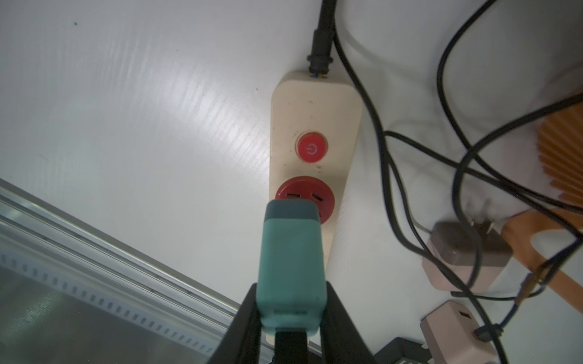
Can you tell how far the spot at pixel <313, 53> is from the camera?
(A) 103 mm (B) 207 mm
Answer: (A)
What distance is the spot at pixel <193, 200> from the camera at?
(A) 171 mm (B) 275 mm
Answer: (A)
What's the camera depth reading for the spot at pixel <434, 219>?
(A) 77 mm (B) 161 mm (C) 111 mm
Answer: (B)
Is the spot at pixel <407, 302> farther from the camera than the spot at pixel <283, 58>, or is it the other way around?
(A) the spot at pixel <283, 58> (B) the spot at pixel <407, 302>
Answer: (B)
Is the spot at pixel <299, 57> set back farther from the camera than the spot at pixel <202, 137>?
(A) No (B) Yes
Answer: (A)
